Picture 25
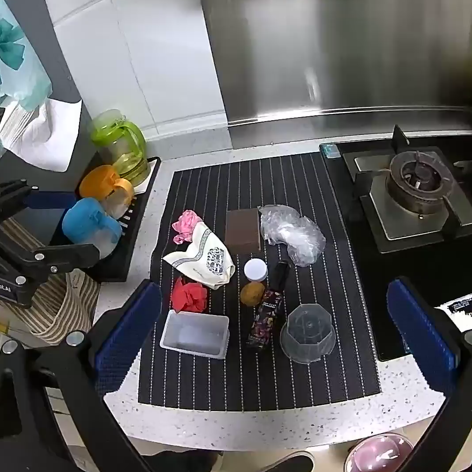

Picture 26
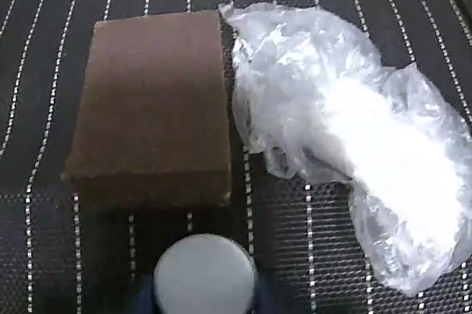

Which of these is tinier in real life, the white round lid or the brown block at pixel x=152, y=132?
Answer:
white round lid
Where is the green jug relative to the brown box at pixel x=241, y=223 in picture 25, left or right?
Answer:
left
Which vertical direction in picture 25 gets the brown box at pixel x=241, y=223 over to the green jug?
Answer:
up
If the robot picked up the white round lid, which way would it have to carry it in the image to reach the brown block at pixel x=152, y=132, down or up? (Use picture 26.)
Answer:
up
